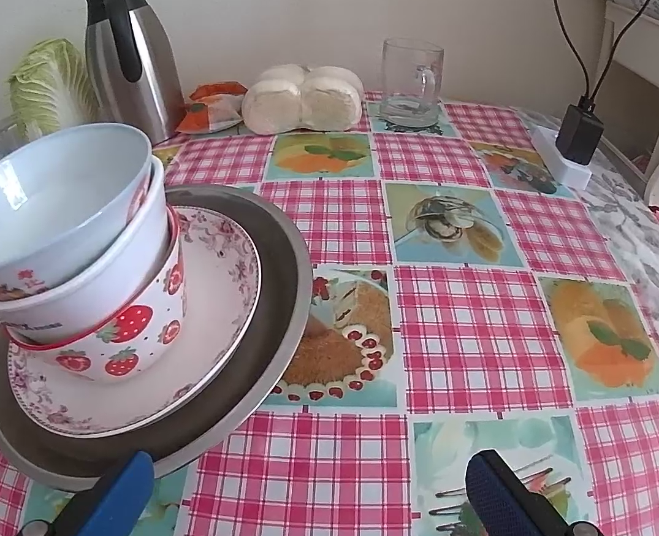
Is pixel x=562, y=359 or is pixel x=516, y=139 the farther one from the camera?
pixel x=516, y=139
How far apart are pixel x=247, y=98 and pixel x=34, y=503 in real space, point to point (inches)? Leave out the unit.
18.4
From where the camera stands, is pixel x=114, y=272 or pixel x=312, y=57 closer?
pixel x=114, y=272
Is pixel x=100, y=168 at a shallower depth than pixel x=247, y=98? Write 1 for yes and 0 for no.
1
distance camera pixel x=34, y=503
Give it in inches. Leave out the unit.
5.9
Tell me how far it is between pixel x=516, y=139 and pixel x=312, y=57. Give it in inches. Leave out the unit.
13.9
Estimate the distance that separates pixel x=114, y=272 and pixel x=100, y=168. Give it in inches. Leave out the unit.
2.8
